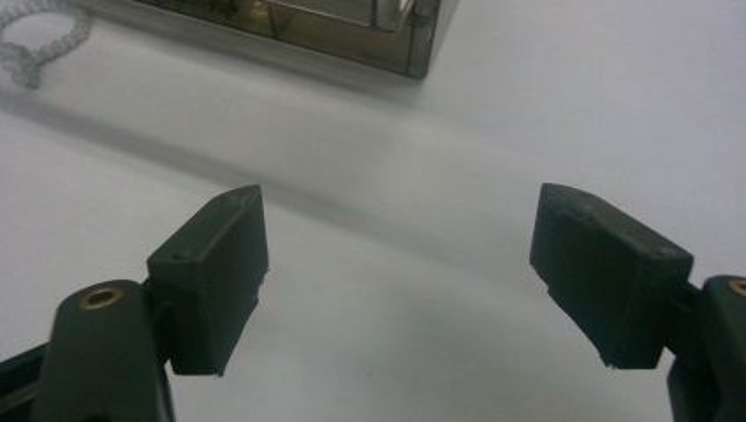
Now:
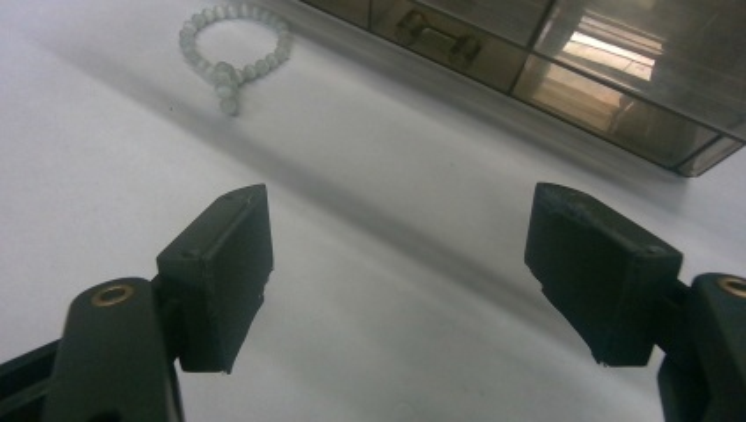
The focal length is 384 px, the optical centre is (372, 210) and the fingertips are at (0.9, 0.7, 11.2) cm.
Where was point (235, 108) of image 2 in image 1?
[29, 80]
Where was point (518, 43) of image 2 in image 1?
out of view
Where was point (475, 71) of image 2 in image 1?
[239, 21]
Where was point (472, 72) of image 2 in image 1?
[238, 23]
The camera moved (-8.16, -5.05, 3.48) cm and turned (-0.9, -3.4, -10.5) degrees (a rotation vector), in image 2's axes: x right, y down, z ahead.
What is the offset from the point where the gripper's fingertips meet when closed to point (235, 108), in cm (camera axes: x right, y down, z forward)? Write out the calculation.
In image 1: (29, 80)
Lens distortion: small
Corrected for the turn = (29, 80) rotated by (0.9, 3.4, 10.5) degrees = (94, 24)
Parallax in x = 94 - 235 = -141 px
Pixels from centre = 94 - 372 = -278 px
Depth = (focal length * move right - pixels from centre * move ahead) / parallax = (384 * (-8.16) - (-278) * 3.48) / (-141) = (-3133.44 - (-967.44)) / (-141) = -2166 / (-141) = 15.4 cm
Right of the camera = (x - centre x) * depth / focal length = (235 - 372) * 15.4 / 384 = -5.5 cm
Down from the camera = (y - centre y) * depth / focal length = (108 - 210) * 15.4 / 384 = -4.1 cm
From the fingertips = (right, down, depth) - fingertips = (-5.5, -4.1, 15.4) - (0.9, 0.7, 11.2) = (-6.4, -4.8, 4.2) cm
If I closed now, would that point be between the fingertips? no
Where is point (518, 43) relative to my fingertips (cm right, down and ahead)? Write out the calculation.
In image 1: out of view, so can't triangulate
Depth ≈ 14.5 cm
Right of the camera = (x - centre x) * depth / focal length = (518 - 372) * 14.5 / 384 = 5.5 cm
Down from the camera = (y - centre y) * depth / focal length = (43 - 210) * 14.5 / 384 = -6.3 cm
From the fingertips = (right, down, depth) - fingertips = (5.5, -6.3, 14.5) - (0.9, 0.7, 11.2) = (4.6, -7.0, 3.3) cm
If I closed now, would that point be between the fingertips? no
